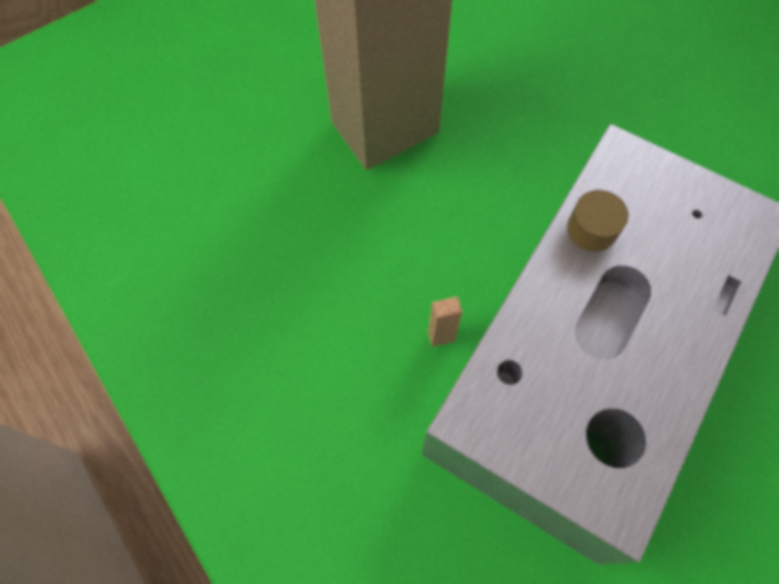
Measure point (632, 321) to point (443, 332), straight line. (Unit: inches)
4.1

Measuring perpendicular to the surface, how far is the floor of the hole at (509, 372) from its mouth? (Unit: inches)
0.9

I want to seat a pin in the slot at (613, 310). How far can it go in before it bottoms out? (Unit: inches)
0.9

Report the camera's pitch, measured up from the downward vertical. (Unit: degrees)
23

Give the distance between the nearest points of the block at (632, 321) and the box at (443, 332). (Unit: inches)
0.7

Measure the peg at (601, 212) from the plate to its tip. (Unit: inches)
0.7

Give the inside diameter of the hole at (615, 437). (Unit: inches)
1.1

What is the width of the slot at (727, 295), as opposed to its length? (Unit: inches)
0.3

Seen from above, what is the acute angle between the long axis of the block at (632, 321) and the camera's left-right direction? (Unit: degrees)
58

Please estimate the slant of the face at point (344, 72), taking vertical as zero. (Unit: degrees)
0

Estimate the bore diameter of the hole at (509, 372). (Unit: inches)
0.5

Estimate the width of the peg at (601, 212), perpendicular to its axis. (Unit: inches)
1.1

